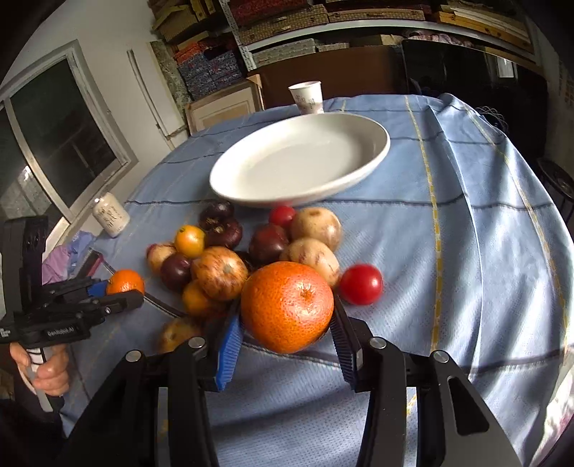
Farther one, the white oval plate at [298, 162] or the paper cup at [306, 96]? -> paper cup
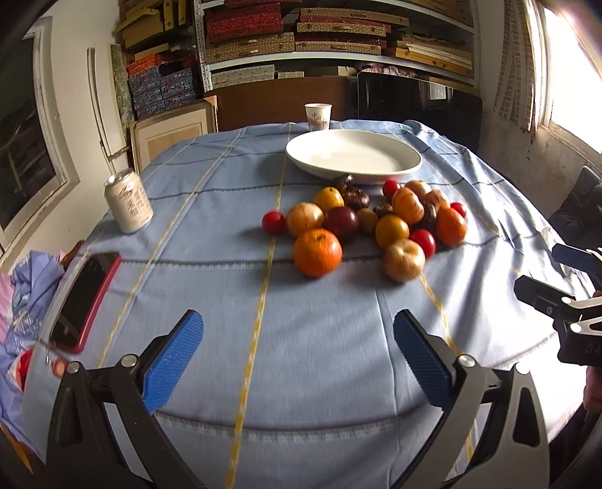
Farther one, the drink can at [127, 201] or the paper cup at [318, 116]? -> paper cup
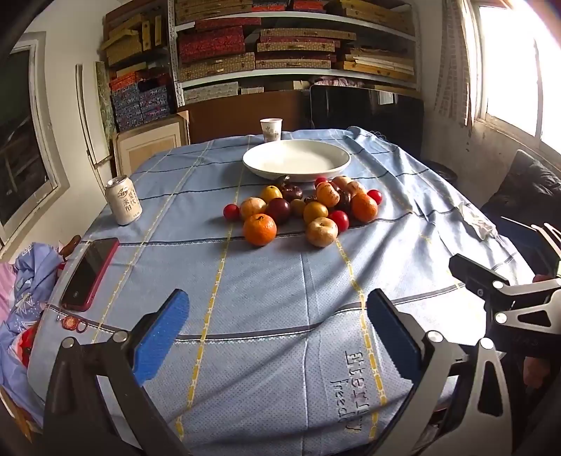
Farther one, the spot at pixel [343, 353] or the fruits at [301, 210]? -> fruits at [301, 210]
